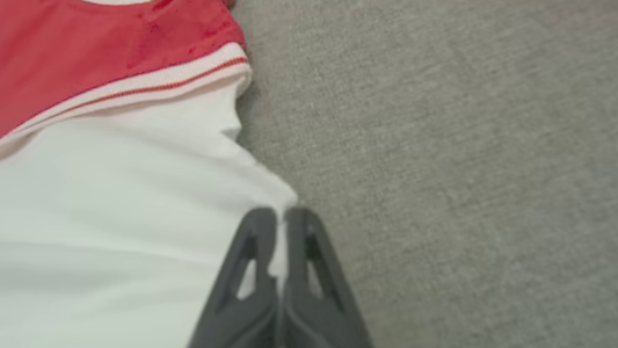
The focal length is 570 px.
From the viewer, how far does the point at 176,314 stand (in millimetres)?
129

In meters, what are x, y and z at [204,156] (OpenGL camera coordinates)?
(-0.028, 0.005, -0.153)

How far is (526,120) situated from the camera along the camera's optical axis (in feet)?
0.51

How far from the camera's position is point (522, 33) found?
0.17 meters

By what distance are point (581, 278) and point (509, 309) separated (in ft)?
0.06

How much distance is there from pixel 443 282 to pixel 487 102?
0.186 ft

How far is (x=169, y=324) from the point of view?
0.13 metres

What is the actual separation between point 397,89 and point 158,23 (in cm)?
9.9

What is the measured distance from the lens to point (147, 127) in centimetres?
17.0

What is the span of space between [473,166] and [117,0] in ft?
0.57

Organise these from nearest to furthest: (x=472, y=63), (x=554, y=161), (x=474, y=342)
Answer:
(x=474, y=342)
(x=554, y=161)
(x=472, y=63)

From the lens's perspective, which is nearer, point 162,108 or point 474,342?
point 474,342

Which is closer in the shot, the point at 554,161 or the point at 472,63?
the point at 554,161

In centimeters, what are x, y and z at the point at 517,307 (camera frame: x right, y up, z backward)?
(4.6, -2.9, -12.5)

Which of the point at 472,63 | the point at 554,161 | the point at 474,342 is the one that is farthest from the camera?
the point at 472,63

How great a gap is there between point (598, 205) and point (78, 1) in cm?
23.3

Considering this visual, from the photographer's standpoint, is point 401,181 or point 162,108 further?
point 162,108

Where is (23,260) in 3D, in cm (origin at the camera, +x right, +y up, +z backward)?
(-7.5, -2.3, -14.6)

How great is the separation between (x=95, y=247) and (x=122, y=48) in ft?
0.32

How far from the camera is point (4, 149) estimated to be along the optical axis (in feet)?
0.57

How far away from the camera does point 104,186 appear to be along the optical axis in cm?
15.4

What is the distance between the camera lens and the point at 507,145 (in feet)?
0.50

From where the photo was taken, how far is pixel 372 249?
0.14 m
